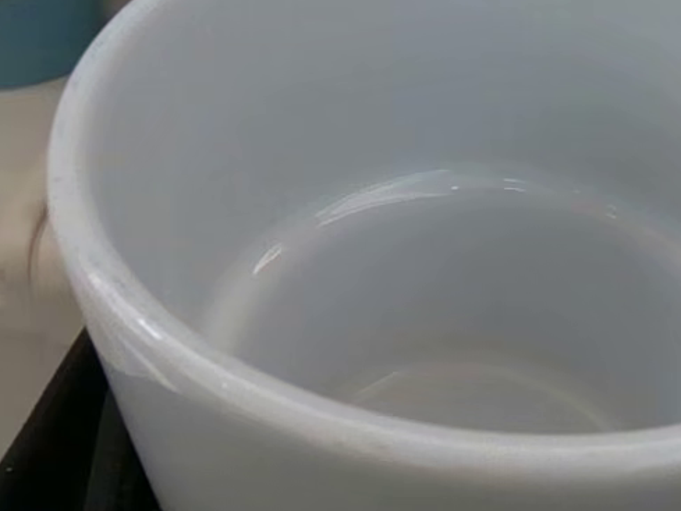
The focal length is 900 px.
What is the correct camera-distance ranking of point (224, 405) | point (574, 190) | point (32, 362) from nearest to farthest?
point (224, 405) → point (574, 190) → point (32, 362)

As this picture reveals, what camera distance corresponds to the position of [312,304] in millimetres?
121

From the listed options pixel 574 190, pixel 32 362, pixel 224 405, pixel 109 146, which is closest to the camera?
pixel 224 405

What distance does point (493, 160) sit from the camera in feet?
0.399

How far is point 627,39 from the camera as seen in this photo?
0.353 feet

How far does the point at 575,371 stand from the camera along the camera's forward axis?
12.3 cm

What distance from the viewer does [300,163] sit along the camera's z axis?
0.115 meters

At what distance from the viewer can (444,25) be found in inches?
4.36

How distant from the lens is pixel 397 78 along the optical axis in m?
0.114

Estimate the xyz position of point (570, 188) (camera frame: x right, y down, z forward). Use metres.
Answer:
(0.031, -0.009, 0.121)

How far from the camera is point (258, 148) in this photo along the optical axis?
11.0cm

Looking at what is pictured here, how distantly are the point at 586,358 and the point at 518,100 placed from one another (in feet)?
0.119

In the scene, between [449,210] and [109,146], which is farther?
[449,210]

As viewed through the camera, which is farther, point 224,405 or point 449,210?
point 449,210

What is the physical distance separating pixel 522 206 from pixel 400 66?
2.6 centimetres

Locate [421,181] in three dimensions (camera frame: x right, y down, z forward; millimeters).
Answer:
(11, -10, 123)

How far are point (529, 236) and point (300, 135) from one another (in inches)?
1.36

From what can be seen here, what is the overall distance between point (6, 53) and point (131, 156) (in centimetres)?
43.9

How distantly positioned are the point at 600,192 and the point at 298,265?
0.041m

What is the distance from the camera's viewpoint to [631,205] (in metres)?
0.117

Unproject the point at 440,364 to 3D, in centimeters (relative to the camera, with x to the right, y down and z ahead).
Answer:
(1.5, 1.6, 12.8)
